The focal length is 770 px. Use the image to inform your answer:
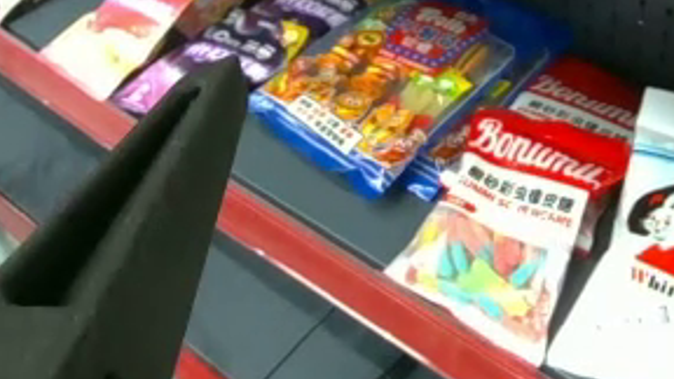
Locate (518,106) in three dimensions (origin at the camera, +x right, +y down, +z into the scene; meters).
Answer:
(0.151, -0.068, 0.626)

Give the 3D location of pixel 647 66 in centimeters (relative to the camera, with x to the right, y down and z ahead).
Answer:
(27.5, -10.7, 64.4)

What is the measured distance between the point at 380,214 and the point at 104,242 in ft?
1.663

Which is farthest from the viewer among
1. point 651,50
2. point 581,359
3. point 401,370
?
point 401,370

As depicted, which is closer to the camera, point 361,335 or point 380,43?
point 380,43

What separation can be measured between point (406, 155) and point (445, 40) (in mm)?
131

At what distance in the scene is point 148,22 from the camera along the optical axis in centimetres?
76.8

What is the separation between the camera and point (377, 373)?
960 mm

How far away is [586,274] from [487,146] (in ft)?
0.401

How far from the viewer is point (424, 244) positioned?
1.851ft

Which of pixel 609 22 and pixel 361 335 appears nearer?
pixel 609 22

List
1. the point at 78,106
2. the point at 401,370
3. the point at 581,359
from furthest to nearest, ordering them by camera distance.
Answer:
the point at 401,370 > the point at 78,106 > the point at 581,359

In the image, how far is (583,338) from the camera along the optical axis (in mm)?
498

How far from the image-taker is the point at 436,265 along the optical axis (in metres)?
0.554

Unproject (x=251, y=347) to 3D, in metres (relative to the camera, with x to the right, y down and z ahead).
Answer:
(-0.099, 0.194, 1.019)

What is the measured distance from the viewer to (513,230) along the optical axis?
0.538 metres

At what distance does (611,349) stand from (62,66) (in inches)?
22.47

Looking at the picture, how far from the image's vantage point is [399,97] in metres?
0.636

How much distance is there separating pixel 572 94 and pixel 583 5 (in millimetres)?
91

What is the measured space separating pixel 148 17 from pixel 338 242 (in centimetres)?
32.2

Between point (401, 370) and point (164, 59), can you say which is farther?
point (401, 370)

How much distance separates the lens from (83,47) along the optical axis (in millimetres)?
784

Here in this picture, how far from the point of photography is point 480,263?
0.538 m
